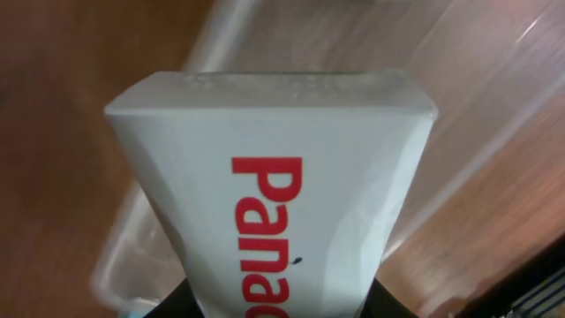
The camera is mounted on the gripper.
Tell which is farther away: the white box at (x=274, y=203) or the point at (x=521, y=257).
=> point at (x=521, y=257)
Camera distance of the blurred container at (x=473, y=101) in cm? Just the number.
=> 22.9
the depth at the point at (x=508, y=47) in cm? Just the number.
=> 21.1
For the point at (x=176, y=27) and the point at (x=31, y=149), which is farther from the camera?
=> point at (x=31, y=149)
